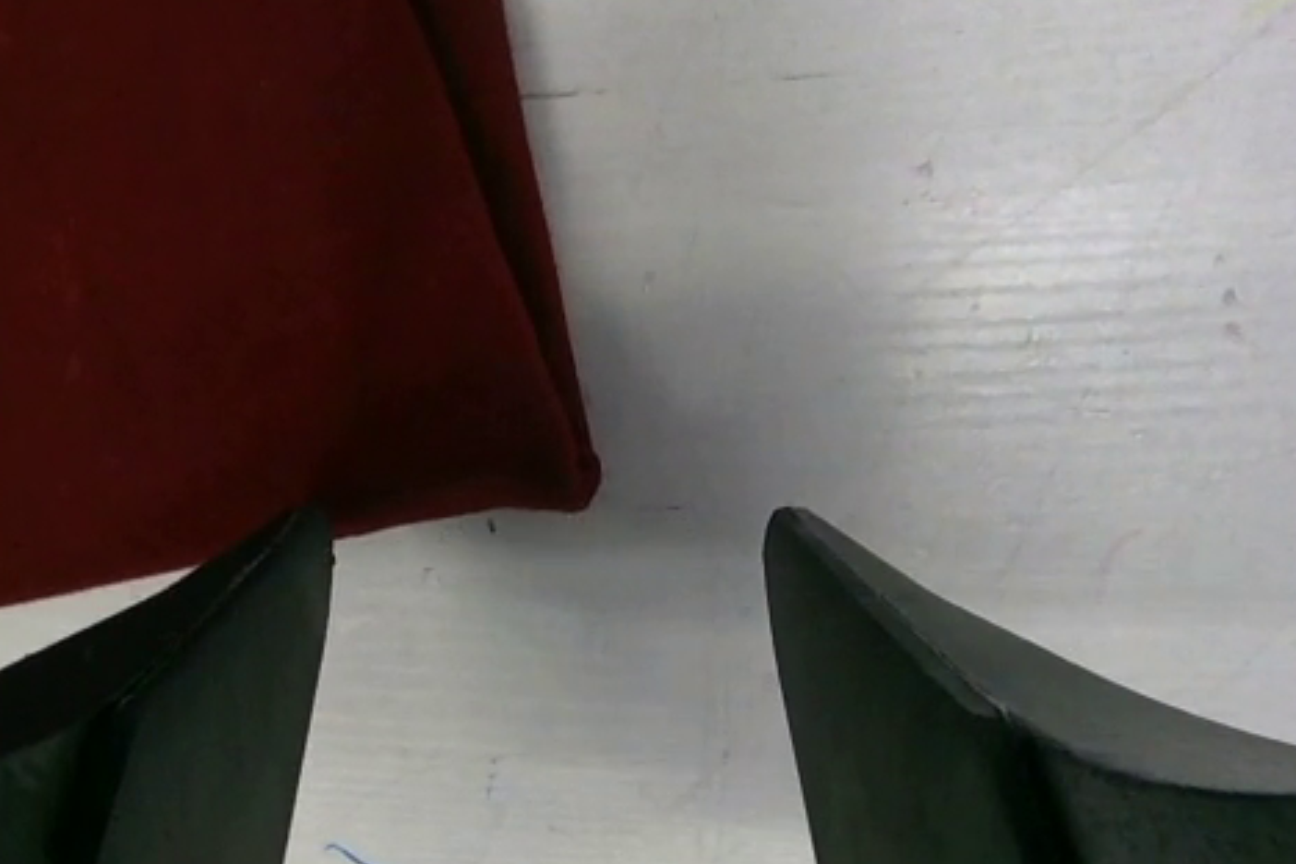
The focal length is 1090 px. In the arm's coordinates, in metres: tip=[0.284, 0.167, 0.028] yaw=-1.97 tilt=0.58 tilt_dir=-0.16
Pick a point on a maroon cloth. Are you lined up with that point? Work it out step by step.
Maroon cloth: pixel (101, 231)
Where the gripper would land: (562, 492)
Gap right in the picture ≈ -0.066 m
Gap up in the picture ≈ 0.038 m
Picture right, in the arm's axes = (cos(yaw), sin(yaw)) = (cos(-1.97), sin(-1.97)) = (-0.389, -0.921)
Picture up, in the arm's axes = (-sin(yaw), cos(yaw)) = (0.921, -0.389)
Move = gap right * picture right + gap up * picture up = -0.066 * (-0.389, -0.921) + 0.038 * (0.921, -0.389) = (0.061, 0.046) m
New position = tip + move = (0.284, 0.167) + (0.061, 0.046) = (0.345, 0.213) m
Distance to move = sqrt(0.061^2 + 0.046^2) = 0.076 m
Lined up (within 0.02 m)? 0.076 >= 0.02, so no
